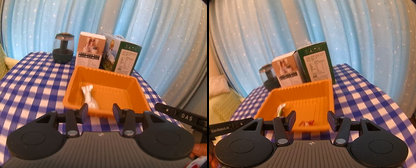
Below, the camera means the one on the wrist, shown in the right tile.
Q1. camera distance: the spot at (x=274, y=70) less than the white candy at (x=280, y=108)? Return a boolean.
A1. False

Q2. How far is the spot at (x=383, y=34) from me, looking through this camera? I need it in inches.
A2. 20.0

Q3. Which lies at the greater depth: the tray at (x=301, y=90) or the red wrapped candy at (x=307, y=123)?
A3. tray

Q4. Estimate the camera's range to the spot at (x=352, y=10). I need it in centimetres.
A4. 51.5

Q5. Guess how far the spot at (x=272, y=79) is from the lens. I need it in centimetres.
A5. 60.9

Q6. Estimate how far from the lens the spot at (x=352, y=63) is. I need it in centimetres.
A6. 74.4

